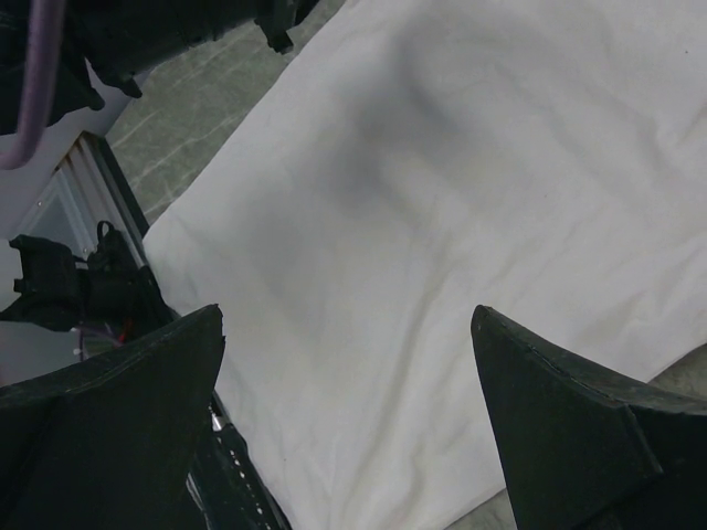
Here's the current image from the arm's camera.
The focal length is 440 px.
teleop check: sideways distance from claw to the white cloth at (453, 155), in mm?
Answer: 84 mm to the right
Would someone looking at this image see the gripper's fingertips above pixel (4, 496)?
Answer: yes
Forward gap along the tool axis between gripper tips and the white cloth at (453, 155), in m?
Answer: 0.237 m
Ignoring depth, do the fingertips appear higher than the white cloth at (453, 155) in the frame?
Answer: no
